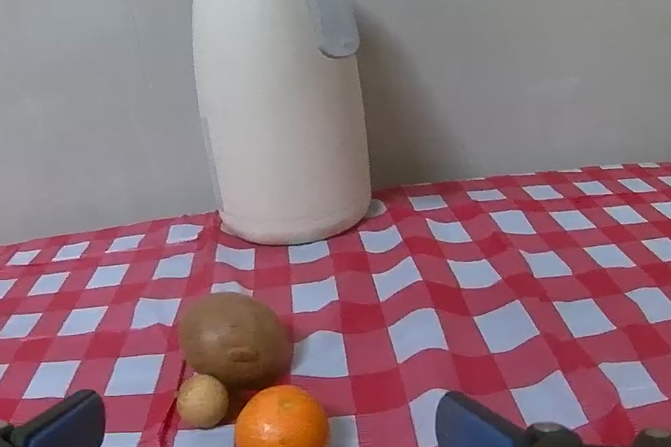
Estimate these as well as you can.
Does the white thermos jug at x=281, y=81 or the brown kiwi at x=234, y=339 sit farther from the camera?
The white thermos jug

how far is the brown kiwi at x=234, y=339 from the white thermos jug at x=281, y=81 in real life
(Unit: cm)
18.4 cm

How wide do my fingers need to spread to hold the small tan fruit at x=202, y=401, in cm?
2.4 cm

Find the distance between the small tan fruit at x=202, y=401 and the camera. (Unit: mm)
223 mm

